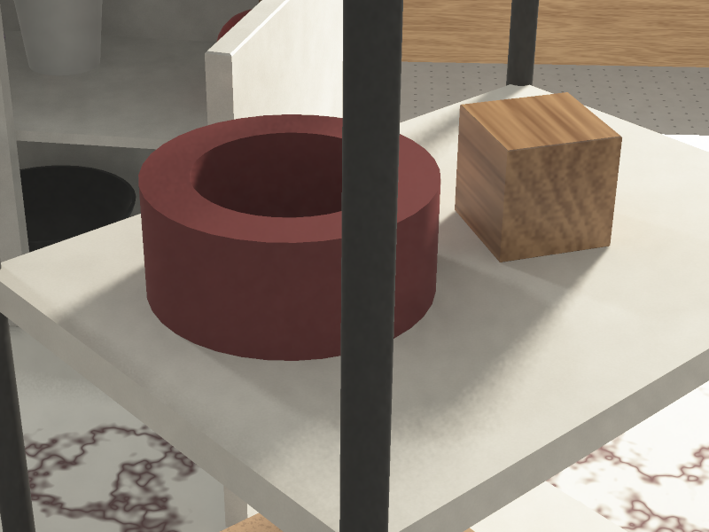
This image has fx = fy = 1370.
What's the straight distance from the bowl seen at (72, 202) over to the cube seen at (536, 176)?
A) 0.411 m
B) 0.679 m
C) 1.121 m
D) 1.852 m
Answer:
B
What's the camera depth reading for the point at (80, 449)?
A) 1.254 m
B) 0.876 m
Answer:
B
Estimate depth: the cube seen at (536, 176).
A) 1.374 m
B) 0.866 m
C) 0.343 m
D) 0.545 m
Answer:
D
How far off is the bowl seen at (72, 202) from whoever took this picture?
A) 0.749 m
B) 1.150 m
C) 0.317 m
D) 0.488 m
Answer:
B
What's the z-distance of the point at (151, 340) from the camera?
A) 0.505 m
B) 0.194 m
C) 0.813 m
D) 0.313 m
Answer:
A
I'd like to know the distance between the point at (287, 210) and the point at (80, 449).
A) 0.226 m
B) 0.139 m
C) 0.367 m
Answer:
C
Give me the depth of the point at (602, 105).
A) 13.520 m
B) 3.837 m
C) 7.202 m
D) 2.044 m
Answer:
B
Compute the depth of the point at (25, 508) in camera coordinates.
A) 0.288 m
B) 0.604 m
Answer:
B
